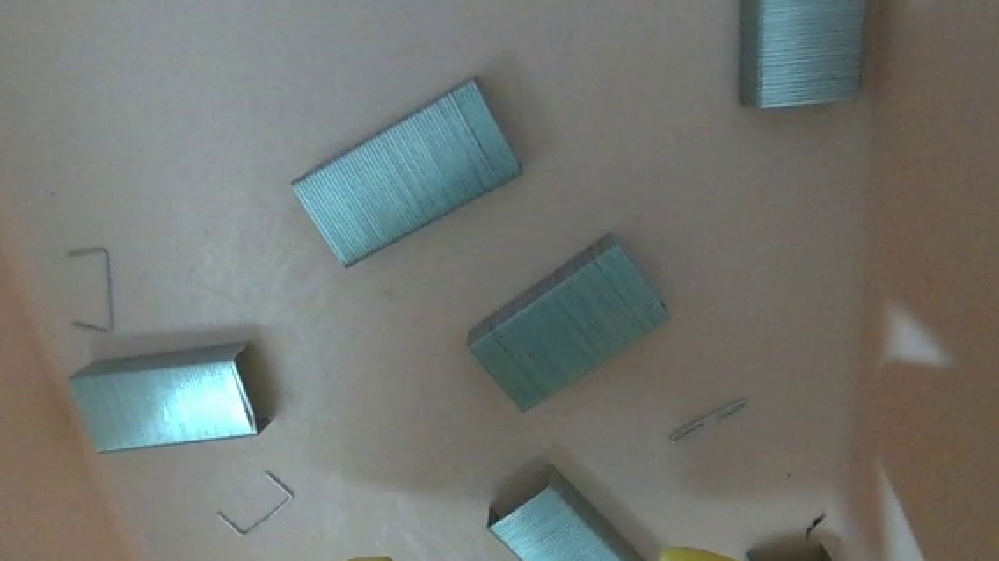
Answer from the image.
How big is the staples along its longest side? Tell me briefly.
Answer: It's about 2.7 cm long.
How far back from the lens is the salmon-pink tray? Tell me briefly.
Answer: Roughly 8.4 cm.
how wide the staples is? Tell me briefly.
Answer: About 1.3 cm, judging by the image.
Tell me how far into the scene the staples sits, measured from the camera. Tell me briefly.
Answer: The camera is 8.5 cm from the staples.
